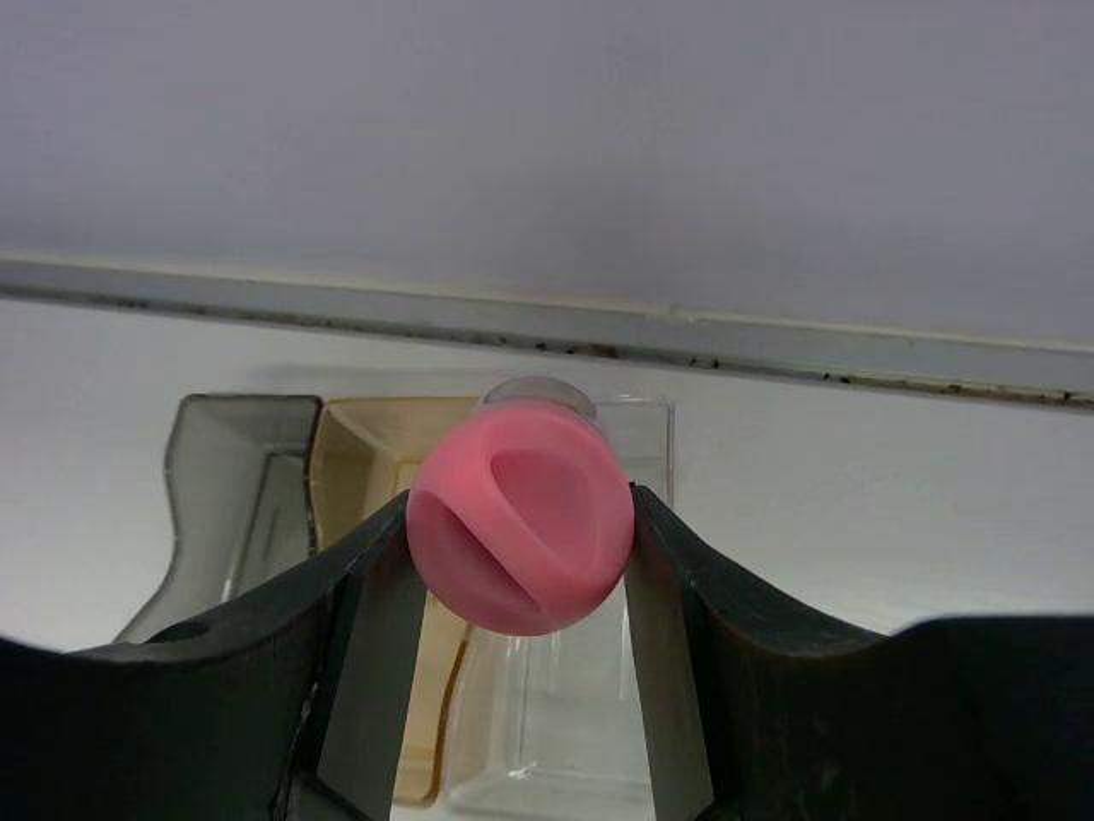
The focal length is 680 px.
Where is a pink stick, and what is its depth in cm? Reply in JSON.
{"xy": [520, 546], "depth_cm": 12.1}
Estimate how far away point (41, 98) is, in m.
0.323
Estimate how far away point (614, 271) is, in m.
0.361
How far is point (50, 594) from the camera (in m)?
0.387
